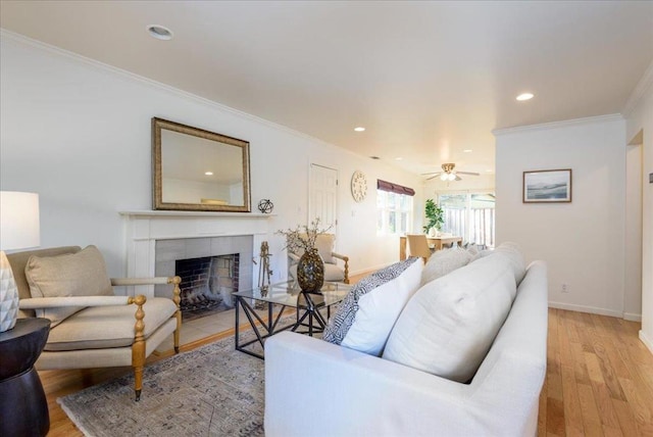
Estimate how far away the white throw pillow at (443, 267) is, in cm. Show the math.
Opposite edges: (420, 281), (473, 256)
True size ≈ 32.7 cm
Size in pixels = √((473 − 420)² + (281 − 256)²) = 59 px
Focal length ≈ 340 px
Depth = focal length × true size ÷ size in pixels = 340 × 32.7 ÷ 59 = 188.4 cm
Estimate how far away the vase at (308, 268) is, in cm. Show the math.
Opposite edges: (311, 248), (311, 293)
True size ≈ 34.5 cm
Size in pixels = 293 − 248 = 45 px
Depth = focal length × true size ÷ size in pixels = 340 × 34.5 ÷ 45 = 260.7 cm
